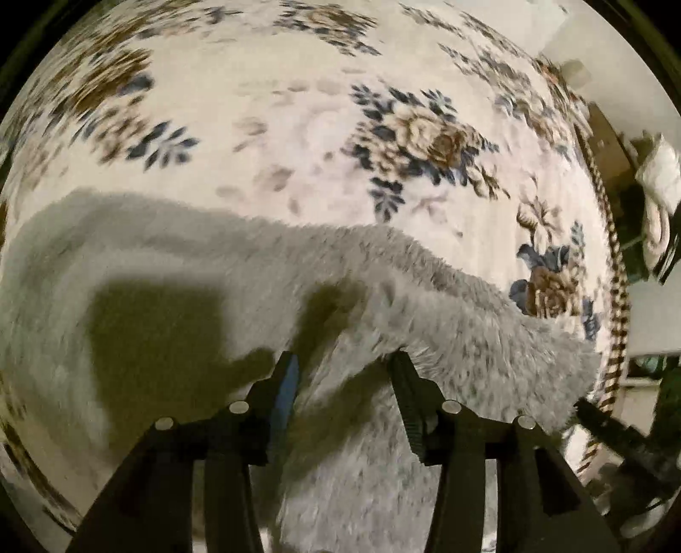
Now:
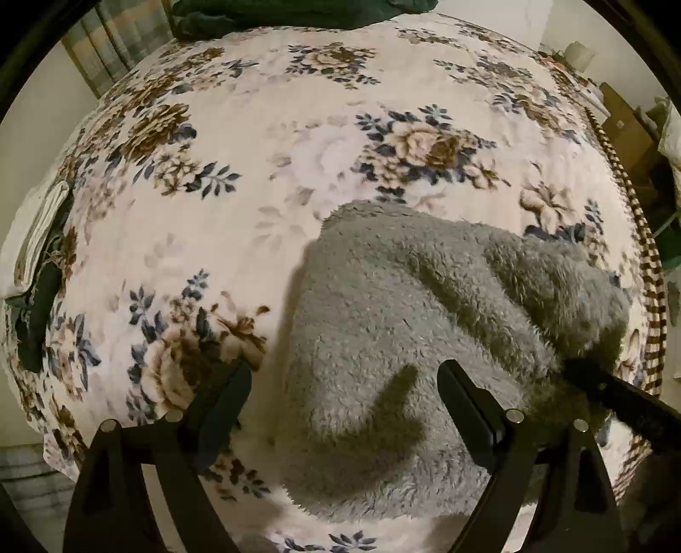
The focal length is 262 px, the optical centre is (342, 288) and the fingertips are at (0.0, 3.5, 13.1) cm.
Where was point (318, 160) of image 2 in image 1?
[301, 133]
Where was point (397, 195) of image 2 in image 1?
[394, 190]
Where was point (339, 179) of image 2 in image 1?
[326, 161]
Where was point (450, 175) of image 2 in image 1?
[453, 175]
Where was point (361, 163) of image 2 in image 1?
[355, 144]
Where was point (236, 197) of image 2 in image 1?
[188, 171]
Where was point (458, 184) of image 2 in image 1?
[460, 188]
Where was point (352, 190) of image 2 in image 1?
[341, 178]
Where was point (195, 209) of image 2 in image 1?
[135, 184]
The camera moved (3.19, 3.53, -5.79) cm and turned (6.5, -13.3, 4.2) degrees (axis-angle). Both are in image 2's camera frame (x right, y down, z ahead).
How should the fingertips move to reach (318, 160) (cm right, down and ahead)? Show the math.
In image 1: (301, 133)
Lens distortion: too large to triangulate
Depth ≈ 28.5 cm
Right of the camera ≈ -2.9 cm
Down from the camera ≈ -15.3 cm
Offset = (right, down, depth) - fingertips = (-2.9, -15.3, 28.5) - (0.0, 3.5, 13.1) = (-2.9, -18.8, 15.4) cm
Between the fingers? no
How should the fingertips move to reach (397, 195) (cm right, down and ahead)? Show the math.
In image 1: (394, 190)
Lens distortion: small
With the camera's turn undone = (394, 190) rotated by (-6.5, 13.3, -4.2) degrees = (451, 211)
Disparity in x = 451 - 397 = 54 px
Pixels from centre = 451 - 342 = 109 px
Depth = (focal length * move right - pixels from centre * move ahead) / disparity = (262 * 3.19 - 109 * (-5.79)) / 54 = (835.78 - (-631.11)) / 54 = 1466.89 / 54 = 27.2 cm
Right of the camera ≈ 6.0 cm
Down from the camera ≈ -10.4 cm
Offset = (right, down, depth) - fingertips = (6.0, -10.4, 27.2) - (0.0, 3.5, 13.1) = (6.0, -13.9, 14.1) cm
Between the fingers? no
